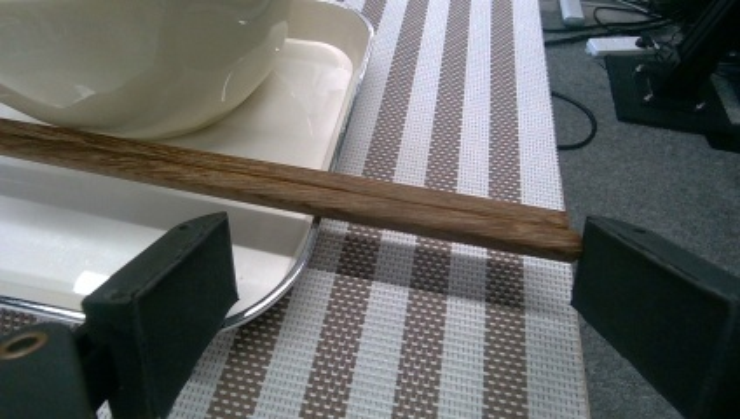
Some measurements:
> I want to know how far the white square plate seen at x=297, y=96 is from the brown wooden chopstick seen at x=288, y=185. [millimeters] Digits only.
72
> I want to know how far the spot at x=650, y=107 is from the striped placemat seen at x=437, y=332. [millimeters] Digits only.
1140
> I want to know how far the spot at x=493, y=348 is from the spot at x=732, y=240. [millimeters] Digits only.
977
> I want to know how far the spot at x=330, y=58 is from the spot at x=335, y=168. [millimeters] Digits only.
62
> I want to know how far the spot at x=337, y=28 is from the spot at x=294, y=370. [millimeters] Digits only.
141
